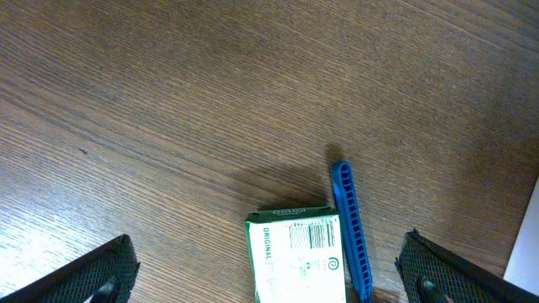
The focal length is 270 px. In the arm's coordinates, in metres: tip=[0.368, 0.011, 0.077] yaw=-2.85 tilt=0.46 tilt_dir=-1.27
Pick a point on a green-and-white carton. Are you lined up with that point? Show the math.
Green-and-white carton: pixel (295, 245)
Where the gripper would land: (268, 205)
Error right in the picture ≈ 0.015 m
Error up in the picture ≈ -0.019 m
Picture right, in the arm's axes = (cos(yaw), sin(yaw)) = (cos(-2.85), sin(-2.85)) = (-0.958, -0.287)
Picture up, in the arm's axes = (-sin(yaw), cos(yaw)) = (0.287, -0.958)
Move = error right × picture right + error up × picture up = 0.015 × (-0.958, -0.287) + (-0.019) × (0.287, -0.958) = (-0.020, 0.014) m
New position = tip + move = (0.368, 0.011) + (-0.020, 0.014) = (0.348, 0.025) m
Distance to move = √((-0.020)² + 0.014²) = 0.024 m
Lined up (within 0.02 m)? 0.024 ≥ 0.02, so no
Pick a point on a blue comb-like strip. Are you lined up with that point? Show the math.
Blue comb-like strip: pixel (341, 169)
Where the gripper would land: (268, 205)
Error right in the picture ≈ 0.045 m
Error up in the picture ≈ 0.023 m
Picture right, in the arm's axes = (cos(yaw), sin(yaw)) = (cos(-2.85), sin(-2.85)) = (-0.958, -0.287)
Picture up, in the arm's axes = (-sin(yaw), cos(yaw)) = (0.287, -0.958)
Move = error right × picture right + error up × picture up = 0.045 × (-0.958, -0.287) + 0.023 × (0.287, -0.958) = (-0.037, -0.035) m
New position = tip + move = (0.368, 0.011) + (-0.037, -0.035) = (0.331, -0.024) m
Distance to move = √((-0.037)² + (-0.035)²) = 0.051 m
Lined up (within 0.02 m)? 0.051 ≥ 0.02, so no
